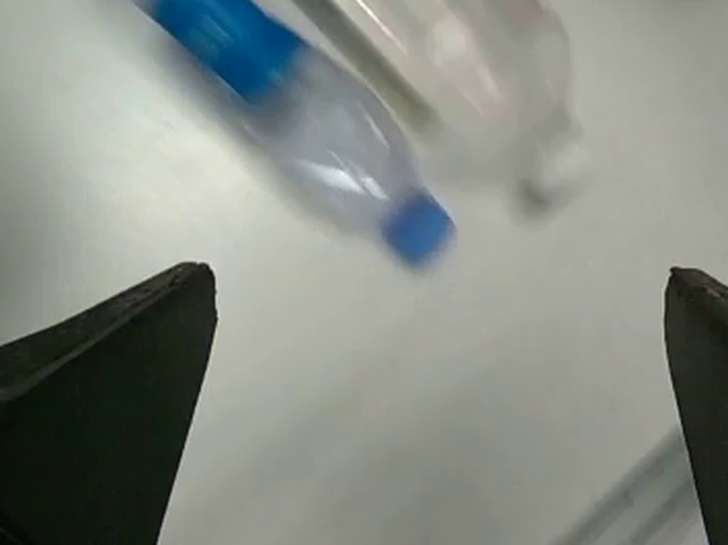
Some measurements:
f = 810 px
farthest of pixel 44,515 and pixel 355,500: pixel 355,500
camera depth of pixel 517,435: 43.5cm
true distance pixel 437,50 to pixel 97,25: 17.1cm
pixel 517,435 to pixel 355,500 dist: 9.1cm
pixel 269,517 farther than pixel 437,50 by: 5.4cm
